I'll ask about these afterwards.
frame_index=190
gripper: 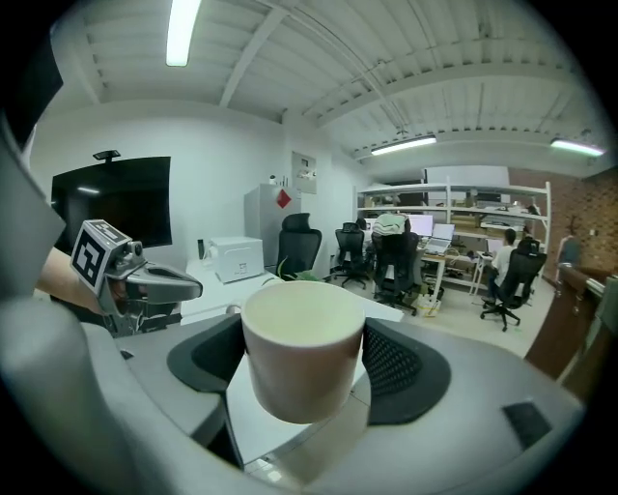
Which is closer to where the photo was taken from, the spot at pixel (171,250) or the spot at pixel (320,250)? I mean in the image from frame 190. the spot at pixel (171,250)
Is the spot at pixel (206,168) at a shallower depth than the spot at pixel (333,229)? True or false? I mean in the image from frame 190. true
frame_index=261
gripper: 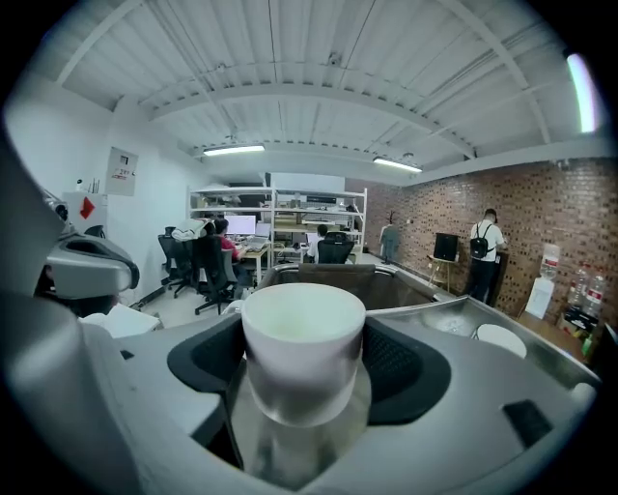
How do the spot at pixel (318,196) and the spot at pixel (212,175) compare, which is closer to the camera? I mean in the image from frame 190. the spot at pixel (212,175)
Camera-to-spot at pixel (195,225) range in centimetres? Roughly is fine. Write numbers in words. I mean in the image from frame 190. one hundred forty-two centimetres
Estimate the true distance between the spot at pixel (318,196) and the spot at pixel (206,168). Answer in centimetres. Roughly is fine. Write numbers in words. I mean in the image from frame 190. one hundred sixty-three centimetres
